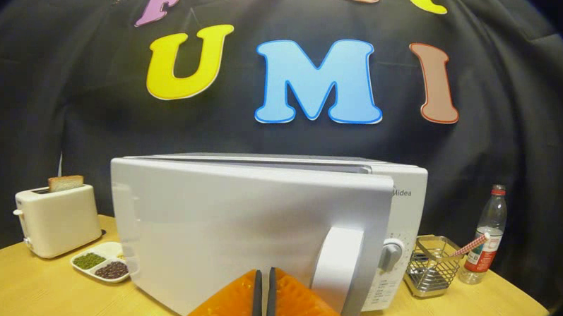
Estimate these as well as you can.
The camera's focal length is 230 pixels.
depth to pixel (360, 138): 58cm
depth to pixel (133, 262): 23cm
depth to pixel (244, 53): 62cm
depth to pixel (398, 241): 22cm
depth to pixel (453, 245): 31cm
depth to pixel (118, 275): 28cm
